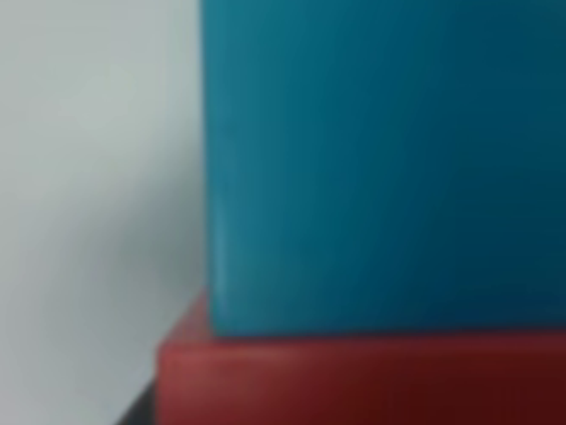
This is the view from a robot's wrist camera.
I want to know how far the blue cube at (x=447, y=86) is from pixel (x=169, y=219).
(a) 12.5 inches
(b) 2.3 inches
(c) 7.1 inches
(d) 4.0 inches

(d) 4.0 inches

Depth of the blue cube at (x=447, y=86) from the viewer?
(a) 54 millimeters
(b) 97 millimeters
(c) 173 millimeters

(b) 97 millimeters

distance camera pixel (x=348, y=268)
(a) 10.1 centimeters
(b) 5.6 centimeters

(a) 10.1 centimeters

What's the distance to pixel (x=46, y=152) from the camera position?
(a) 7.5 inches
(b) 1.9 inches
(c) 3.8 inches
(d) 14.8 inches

(a) 7.5 inches

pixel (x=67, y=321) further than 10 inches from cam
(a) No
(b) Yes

(a) No

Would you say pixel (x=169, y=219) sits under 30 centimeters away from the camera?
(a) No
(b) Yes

(b) Yes

